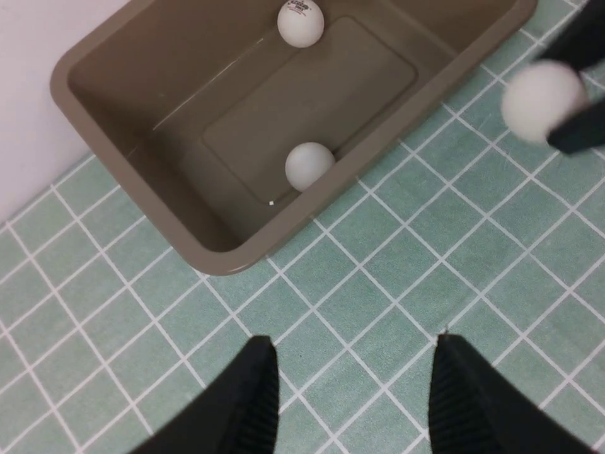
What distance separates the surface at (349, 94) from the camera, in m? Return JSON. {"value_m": 0.474}
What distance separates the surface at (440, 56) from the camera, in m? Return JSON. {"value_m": 0.466}
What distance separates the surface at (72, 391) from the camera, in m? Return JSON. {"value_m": 0.437}
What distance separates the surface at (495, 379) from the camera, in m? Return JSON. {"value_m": 0.093}
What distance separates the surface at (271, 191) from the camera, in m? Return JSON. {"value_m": 0.456}
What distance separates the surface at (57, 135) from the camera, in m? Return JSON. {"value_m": 0.485}
